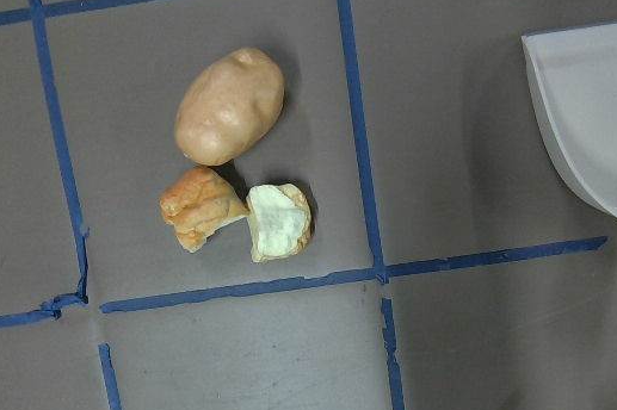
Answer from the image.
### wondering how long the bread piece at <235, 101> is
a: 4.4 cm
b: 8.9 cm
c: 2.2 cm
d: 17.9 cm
b

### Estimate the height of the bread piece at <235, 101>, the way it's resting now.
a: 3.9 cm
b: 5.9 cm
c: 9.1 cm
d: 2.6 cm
b

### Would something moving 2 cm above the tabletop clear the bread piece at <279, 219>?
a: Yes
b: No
b

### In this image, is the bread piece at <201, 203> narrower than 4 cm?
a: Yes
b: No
b

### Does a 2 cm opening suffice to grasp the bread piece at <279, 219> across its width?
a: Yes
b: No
b

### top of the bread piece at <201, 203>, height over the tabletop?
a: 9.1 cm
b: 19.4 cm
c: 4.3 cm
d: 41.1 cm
c

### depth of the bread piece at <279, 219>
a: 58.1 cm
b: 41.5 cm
b

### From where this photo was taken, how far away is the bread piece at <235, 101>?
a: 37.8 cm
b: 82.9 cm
a

